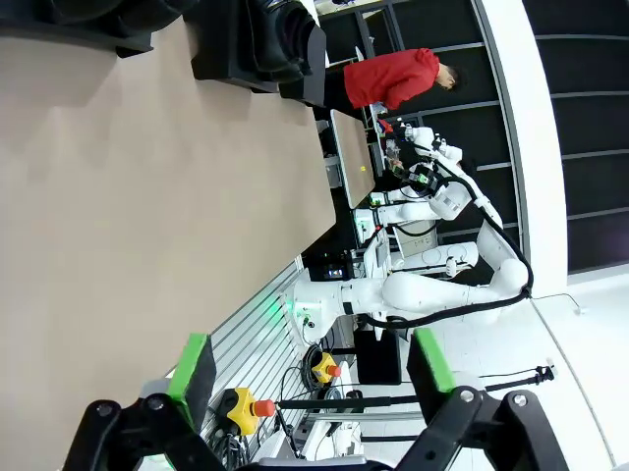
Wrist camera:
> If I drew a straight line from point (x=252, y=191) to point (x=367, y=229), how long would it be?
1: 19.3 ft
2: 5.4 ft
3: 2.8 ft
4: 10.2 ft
2
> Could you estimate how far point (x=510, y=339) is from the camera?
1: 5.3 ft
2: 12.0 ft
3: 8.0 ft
2
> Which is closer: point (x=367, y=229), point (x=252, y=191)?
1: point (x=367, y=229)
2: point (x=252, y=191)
2
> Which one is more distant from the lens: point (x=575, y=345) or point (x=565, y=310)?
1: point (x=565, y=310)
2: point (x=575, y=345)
1
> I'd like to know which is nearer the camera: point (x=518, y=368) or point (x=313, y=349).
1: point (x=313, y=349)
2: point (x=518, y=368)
1
